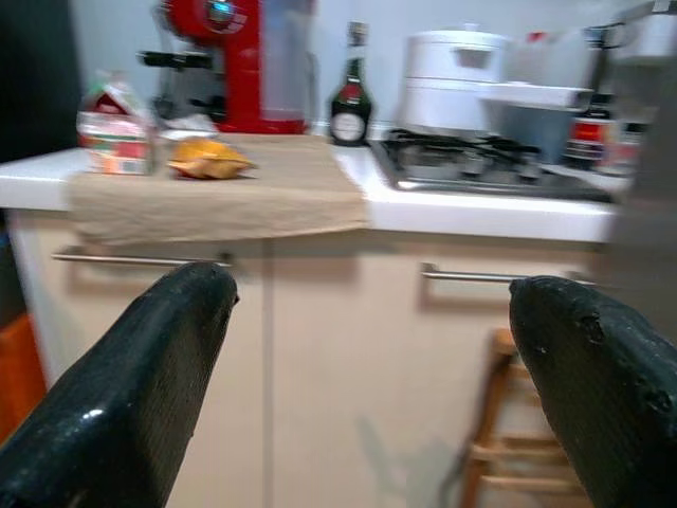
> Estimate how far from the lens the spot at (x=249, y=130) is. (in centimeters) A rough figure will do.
Approximately 80 centimeters.
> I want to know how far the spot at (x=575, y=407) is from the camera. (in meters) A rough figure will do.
Approximately 0.08 meters.
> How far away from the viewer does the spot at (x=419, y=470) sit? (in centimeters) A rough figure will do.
Approximately 63 centimeters.
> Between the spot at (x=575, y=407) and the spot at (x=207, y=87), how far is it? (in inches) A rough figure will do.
Approximately 40 inches.
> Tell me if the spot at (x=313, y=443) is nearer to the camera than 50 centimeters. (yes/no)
No.
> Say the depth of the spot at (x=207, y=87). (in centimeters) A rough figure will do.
Approximately 95 centimeters.
